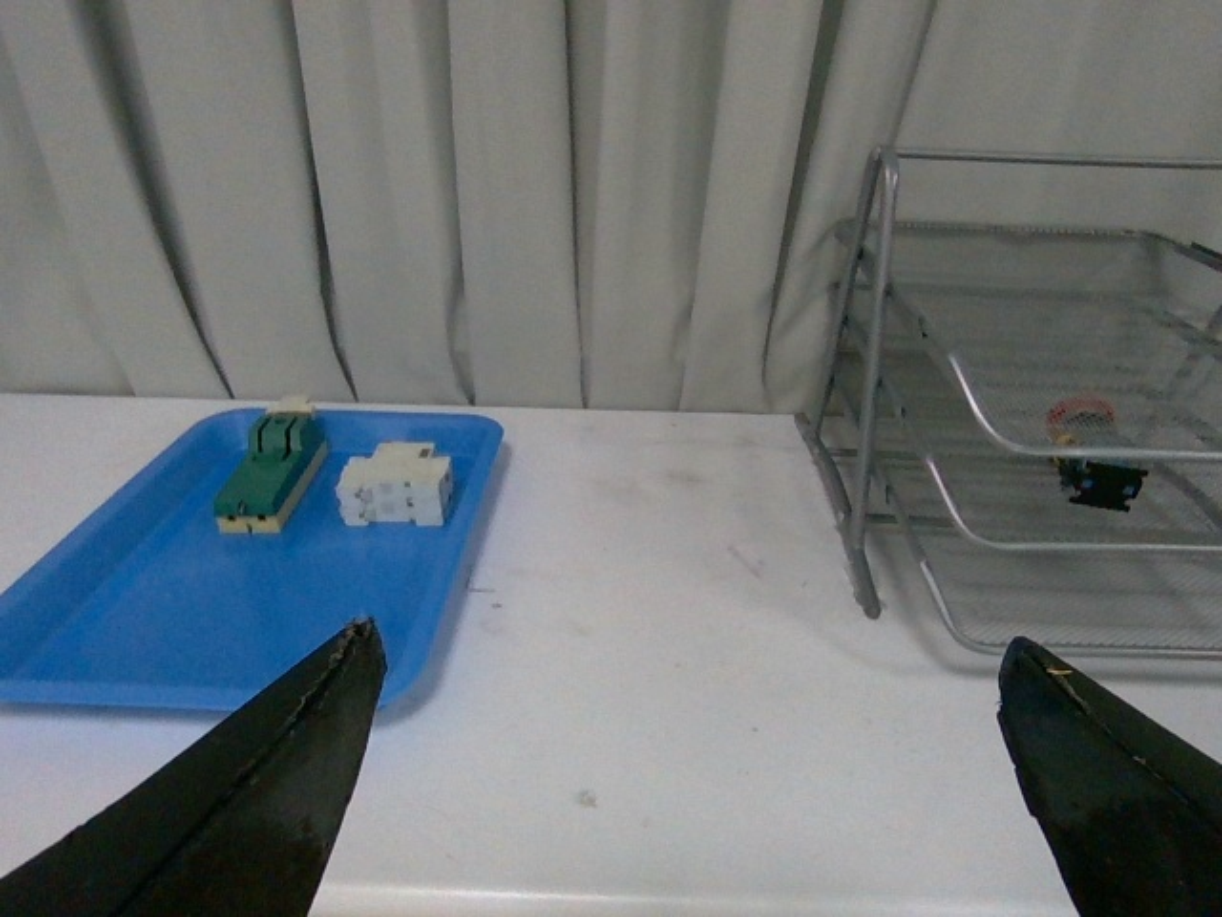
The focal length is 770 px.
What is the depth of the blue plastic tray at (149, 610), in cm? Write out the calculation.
Physical span ≈ 27.2 cm
Opposite edges: (45, 556), (461, 563)
Apparent span = √((461 - 45)² + (563 - 556)²) = 416 px
Distance from the camera = focal length × physical span / apparent span = 770 × 27.2 / 416 = 50.3 cm
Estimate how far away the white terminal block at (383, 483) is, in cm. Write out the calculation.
Physical span ≈ 8.1 cm
Opposite edges: (338, 483), (451, 483)
Apparent span = 451 - 338 = 113 px
Distance from the camera = focal length × physical span / apparent span = 770 × 8.1 / 113 = 55.2 cm
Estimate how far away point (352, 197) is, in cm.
63.0
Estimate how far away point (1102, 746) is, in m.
0.080
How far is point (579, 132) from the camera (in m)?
0.605
